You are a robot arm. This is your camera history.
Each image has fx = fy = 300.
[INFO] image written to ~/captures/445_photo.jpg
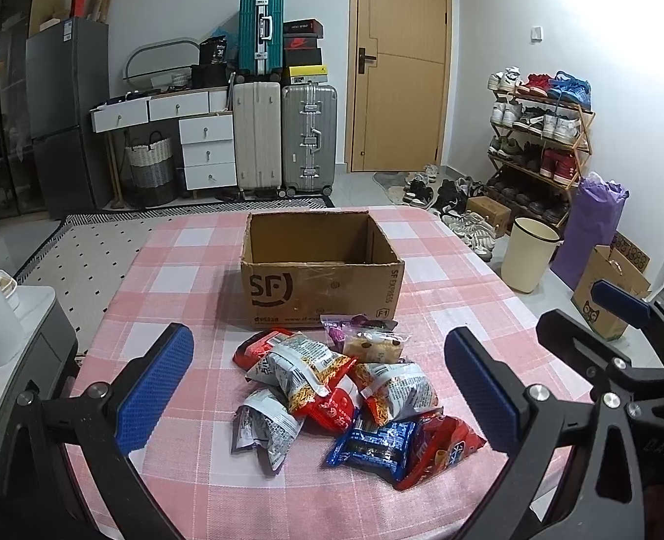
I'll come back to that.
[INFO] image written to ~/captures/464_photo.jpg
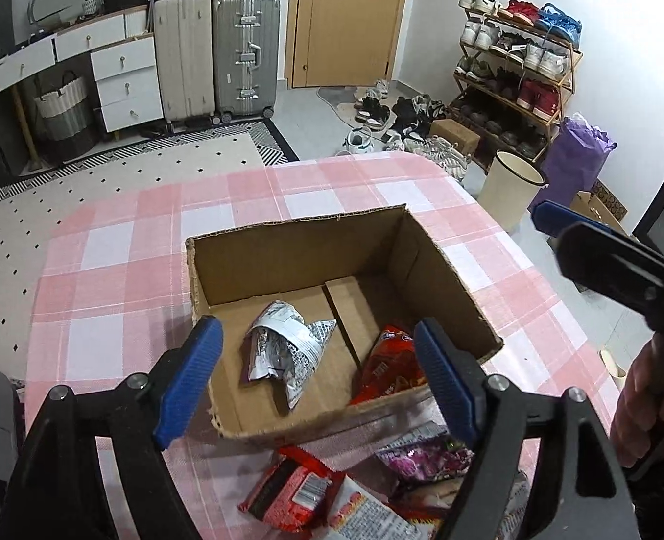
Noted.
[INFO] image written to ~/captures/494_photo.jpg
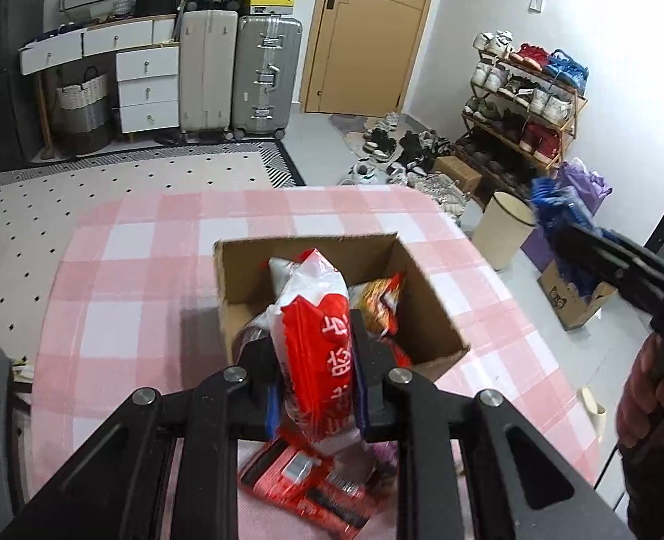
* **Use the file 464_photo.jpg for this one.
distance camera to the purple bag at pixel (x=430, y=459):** 0.21 metres
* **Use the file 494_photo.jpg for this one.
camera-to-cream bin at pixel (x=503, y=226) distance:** 1.46 metres
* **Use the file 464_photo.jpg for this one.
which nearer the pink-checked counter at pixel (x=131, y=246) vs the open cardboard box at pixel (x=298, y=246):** the open cardboard box
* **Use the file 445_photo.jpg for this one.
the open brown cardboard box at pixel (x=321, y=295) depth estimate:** 0.46 metres
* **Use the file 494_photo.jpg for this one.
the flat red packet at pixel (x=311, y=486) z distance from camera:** 0.26 metres
